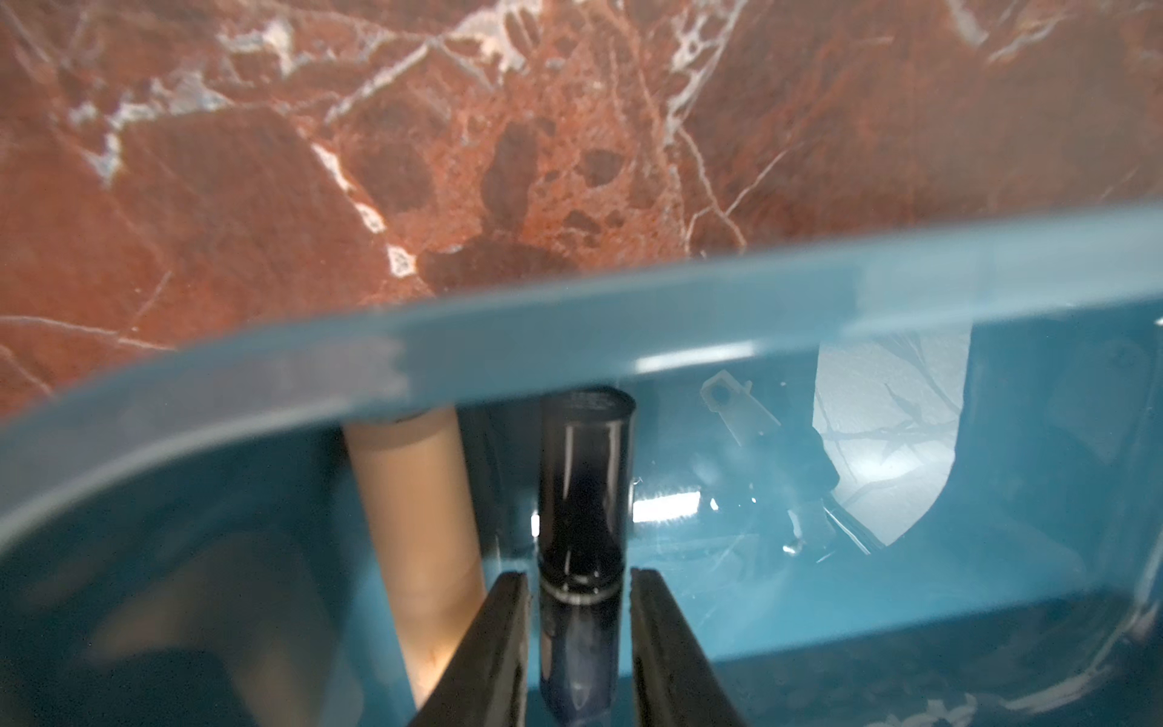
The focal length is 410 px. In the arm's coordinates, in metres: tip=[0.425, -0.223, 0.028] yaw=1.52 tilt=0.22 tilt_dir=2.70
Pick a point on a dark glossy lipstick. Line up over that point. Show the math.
Dark glossy lipstick: at (583, 491)
Going straight down, the gripper lands at: (579, 592)
Gap right in the picture ≈ 0.000 m
Gap up in the picture ≈ 0.029 m
Picture right, in the arm's axes = (cos(yaw), sin(yaw)) = (cos(1.52), sin(1.52)) = (0.051, 0.999)
Picture up, in the arm's axes = (-sin(yaw), cos(yaw)) = (-0.999, 0.051)
Move = gap right * picture right + gap up * picture up = 0.000 * (0.051, 0.999) + 0.029 * (-0.999, 0.051) = (-0.029, 0.001) m
New position = tip + move = (0.425, -0.223) + (-0.029, 0.001) = (0.396, -0.222) m
Length of the move = sqrt((-0.029)^2 + 0.001^2) = 0.029 m
Lined up before moving (within 0.02 m)? 0.029 >= 0.02, so no
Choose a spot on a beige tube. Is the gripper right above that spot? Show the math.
Beige tube: at (414, 503)
Going straight down, the gripper lands at: (579, 592)
Gap right in the picture ≈ -0.033 m
Gap up in the picture ≈ 0.027 m
Picture right, in the arm's axes = (cos(yaw), sin(yaw)) = (cos(1.52), sin(1.52)) = (0.051, 0.999)
Picture up, in the arm's axes = (-sin(yaw), cos(yaw)) = (-0.999, 0.051)
Move = gap right * picture right + gap up * picture up = -0.033 * (0.051, 0.999) + 0.027 * (-0.999, 0.051) = (-0.029, -0.032) m
New position = tip + move = (0.425, -0.223) + (-0.029, -0.032) = (0.396, -0.255) m
Length of the move = sqrt((-0.029)^2 + (-0.032)^2) = 0.043 m
Lined up (within 0.02 m)? 0.043 >= 0.02, so no
